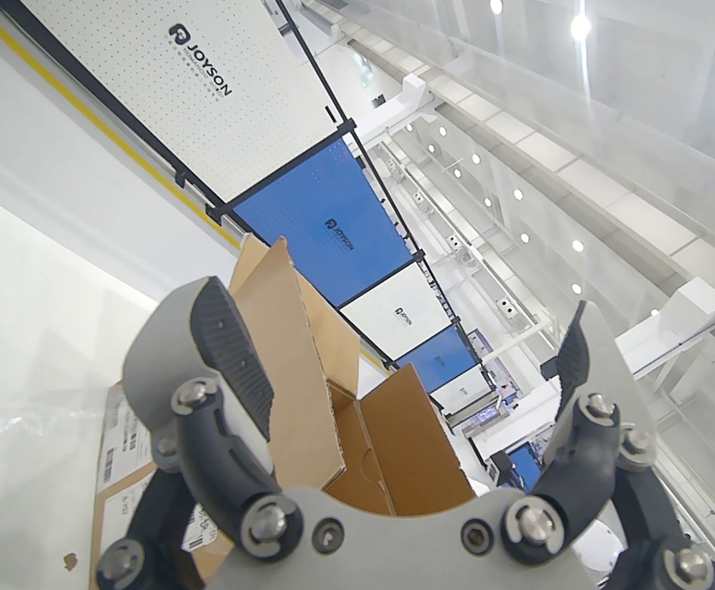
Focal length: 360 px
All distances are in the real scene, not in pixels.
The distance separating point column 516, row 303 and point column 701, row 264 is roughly 2.99 meters.
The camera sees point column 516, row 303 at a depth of 6.57 meters.
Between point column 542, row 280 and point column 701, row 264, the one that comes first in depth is point column 701, row 264.
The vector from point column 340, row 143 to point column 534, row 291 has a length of 5.50 meters.
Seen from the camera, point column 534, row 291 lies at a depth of 6.54 meters.
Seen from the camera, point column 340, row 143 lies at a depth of 2.49 meters.
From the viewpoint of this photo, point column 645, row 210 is 4.46 meters away.
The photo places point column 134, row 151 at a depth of 2.08 meters.
